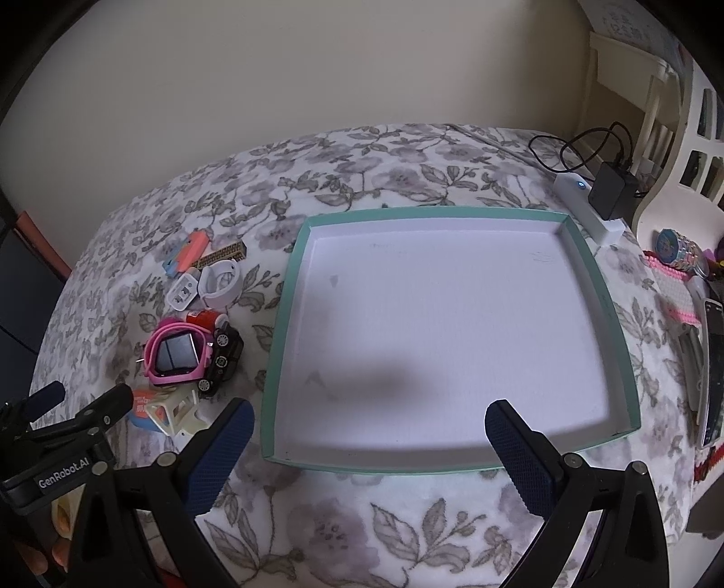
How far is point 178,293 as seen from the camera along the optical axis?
0.827 feet

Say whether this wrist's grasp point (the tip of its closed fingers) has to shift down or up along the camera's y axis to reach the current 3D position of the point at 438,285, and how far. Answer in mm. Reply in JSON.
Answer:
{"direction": "up", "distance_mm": 66}

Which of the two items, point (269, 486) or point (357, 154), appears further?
point (357, 154)

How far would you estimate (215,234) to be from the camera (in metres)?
0.340

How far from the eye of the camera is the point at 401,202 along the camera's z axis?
30.6 centimetres

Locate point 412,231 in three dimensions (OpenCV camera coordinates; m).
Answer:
(0.047, -0.091, 0.278)

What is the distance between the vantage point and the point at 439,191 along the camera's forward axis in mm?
308

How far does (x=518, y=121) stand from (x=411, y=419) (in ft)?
1.956

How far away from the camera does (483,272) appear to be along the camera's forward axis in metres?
0.243

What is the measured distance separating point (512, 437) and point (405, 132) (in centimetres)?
49.2

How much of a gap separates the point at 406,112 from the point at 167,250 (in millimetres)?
485

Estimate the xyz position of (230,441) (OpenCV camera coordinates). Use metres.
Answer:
(-0.049, 0.044, 0.084)

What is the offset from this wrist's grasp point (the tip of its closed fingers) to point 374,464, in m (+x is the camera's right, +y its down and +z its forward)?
(0.004, 0.068, 0.050)

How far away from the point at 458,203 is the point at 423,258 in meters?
0.100

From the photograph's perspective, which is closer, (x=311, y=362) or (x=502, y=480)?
(x=502, y=480)

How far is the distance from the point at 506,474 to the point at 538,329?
0.123m

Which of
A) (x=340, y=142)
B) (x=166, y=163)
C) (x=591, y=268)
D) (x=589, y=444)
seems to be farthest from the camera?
(x=166, y=163)

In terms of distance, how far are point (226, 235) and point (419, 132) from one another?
1.180ft

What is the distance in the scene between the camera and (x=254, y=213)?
0.342 meters

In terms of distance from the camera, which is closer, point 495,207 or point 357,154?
point 495,207

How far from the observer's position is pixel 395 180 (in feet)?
1.087

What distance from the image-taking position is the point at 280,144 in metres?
0.455

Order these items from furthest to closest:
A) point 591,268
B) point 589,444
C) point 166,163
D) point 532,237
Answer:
point 166,163, point 532,237, point 591,268, point 589,444

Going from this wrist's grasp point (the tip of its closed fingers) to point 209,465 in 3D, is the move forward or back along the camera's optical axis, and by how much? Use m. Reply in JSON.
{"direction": "back", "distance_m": 0.060}

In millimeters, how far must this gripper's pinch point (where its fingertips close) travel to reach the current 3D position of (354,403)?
81

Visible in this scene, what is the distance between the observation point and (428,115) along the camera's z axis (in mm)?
421

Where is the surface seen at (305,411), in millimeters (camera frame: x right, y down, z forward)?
(-48, 73, 206)
